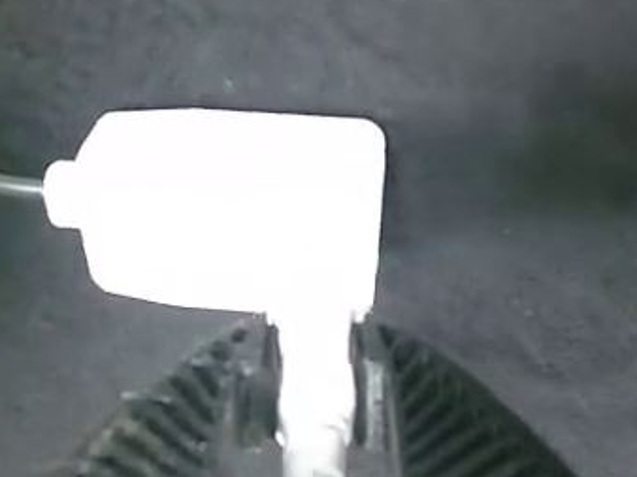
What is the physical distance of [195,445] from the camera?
4.03 inches

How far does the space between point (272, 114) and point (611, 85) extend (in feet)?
0.176

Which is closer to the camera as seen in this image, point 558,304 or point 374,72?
point 374,72

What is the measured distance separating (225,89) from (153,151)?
0.015m

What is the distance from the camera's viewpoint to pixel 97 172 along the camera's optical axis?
0.137 metres

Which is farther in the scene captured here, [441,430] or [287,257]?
[287,257]

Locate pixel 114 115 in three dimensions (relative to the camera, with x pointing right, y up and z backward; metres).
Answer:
(-0.034, 0.020, -0.144)

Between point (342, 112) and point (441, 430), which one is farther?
point (342, 112)

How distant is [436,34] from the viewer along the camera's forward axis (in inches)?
5.03

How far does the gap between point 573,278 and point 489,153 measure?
32 mm

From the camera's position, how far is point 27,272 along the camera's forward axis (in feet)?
0.557

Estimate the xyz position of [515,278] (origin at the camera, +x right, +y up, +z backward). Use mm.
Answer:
(36, -7, -155)

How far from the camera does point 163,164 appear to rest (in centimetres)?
13.6

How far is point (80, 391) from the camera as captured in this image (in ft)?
0.626

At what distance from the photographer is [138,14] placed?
0.434 ft

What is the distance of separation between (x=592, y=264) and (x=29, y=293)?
0.109m

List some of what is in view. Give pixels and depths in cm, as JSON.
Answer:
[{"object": "white outlet socket block", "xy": [230, 206], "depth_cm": 13.4}, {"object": "two-prong plug", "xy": [317, 449], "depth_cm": 11.8}]

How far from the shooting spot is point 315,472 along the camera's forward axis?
0.116 meters
